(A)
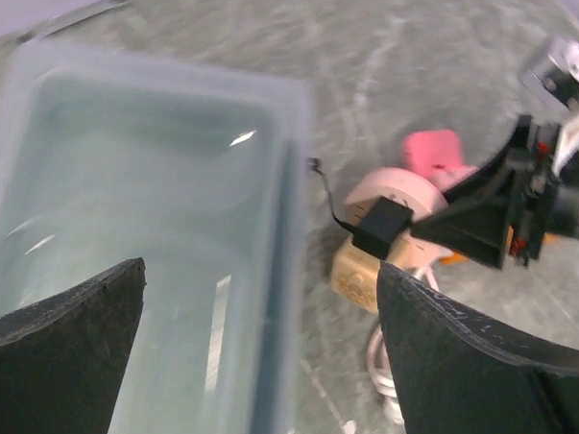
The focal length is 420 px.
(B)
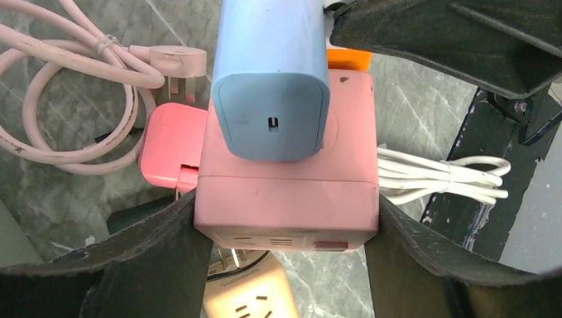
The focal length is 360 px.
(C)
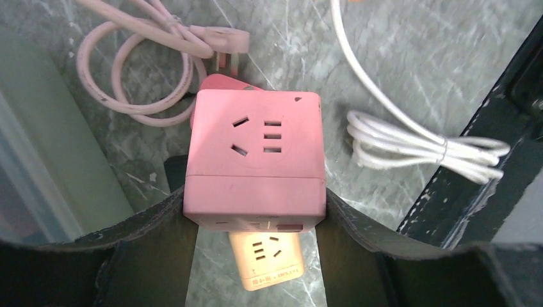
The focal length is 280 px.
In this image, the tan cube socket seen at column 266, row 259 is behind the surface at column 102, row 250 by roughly 6.6 inches.
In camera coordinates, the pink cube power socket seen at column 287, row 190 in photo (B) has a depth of 4.4 inches.
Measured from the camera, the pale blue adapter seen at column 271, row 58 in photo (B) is 3.1 inches away.
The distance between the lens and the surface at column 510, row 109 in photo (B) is 13.9 inches.
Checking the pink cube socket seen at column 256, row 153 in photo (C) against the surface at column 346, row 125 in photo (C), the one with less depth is the pink cube socket seen at column 256, row 153 in photo (C).
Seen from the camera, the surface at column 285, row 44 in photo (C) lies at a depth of 10.0 inches.
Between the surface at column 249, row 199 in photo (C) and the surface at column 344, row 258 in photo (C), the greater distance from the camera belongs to the surface at column 249, row 199 in photo (C).
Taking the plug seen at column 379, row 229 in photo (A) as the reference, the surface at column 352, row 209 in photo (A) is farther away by 2.3 inches.
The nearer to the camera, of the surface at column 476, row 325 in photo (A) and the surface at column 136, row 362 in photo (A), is the surface at column 476, row 325 in photo (A).
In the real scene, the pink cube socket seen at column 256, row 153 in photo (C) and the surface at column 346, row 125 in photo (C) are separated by 7.2 inches, point to point.
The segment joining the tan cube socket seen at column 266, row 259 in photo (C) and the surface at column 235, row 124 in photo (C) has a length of 5.6 inches.
